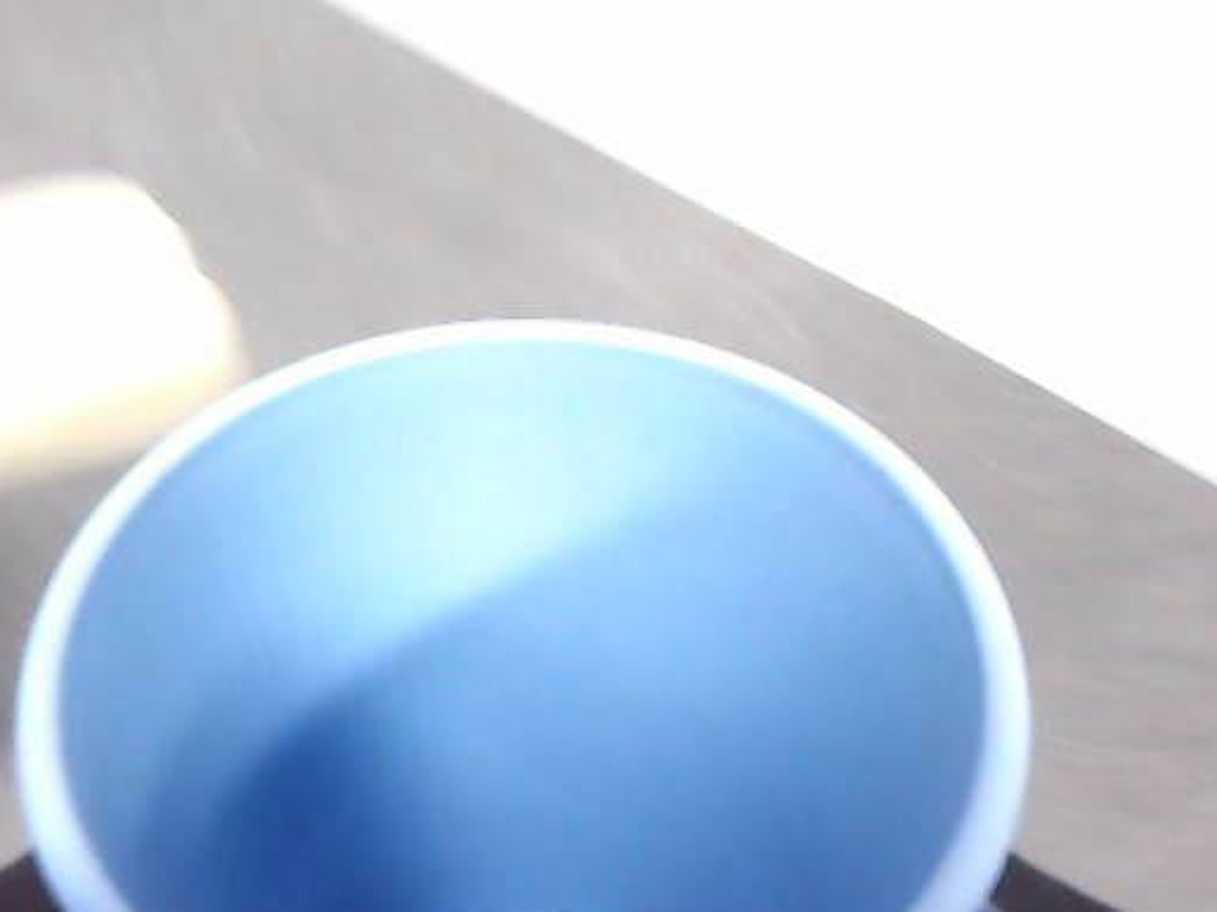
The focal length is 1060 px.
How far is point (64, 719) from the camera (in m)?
0.08
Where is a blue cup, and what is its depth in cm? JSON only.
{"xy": [530, 709], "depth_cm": 13.9}
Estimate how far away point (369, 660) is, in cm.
12.6
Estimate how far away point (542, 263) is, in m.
0.63
